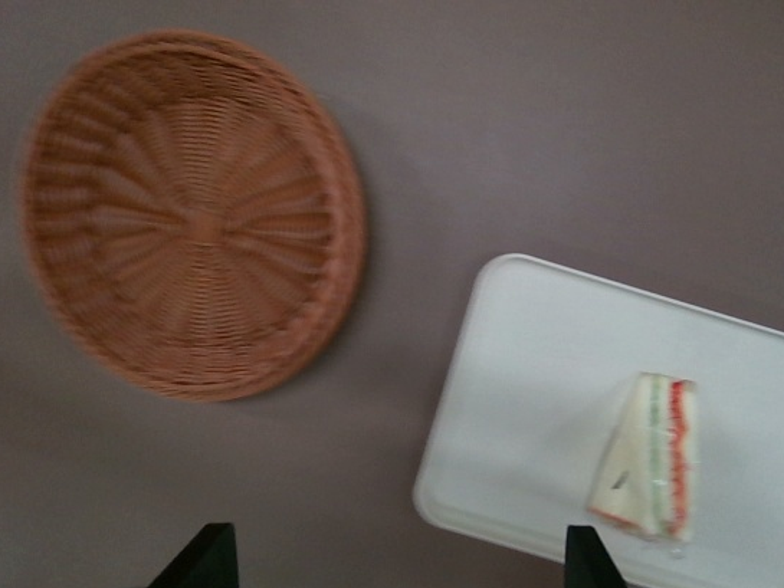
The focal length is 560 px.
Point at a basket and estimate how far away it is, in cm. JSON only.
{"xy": [192, 212], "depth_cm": 48.8}
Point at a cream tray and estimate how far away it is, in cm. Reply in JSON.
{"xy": [530, 390], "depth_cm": 50.8}
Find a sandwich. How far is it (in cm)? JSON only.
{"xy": [653, 456], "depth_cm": 50.9}
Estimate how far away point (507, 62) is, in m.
0.461
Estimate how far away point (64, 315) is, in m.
0.476
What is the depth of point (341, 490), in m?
0.540
